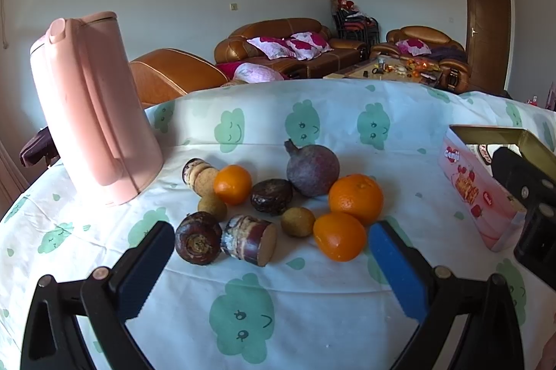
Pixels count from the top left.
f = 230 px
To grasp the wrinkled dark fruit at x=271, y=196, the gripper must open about 0.036 m.
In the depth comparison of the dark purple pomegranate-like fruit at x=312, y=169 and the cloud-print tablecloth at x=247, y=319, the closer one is the cloud-print tablecloth.
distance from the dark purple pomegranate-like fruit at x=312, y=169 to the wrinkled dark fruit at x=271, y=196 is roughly 0.041 m
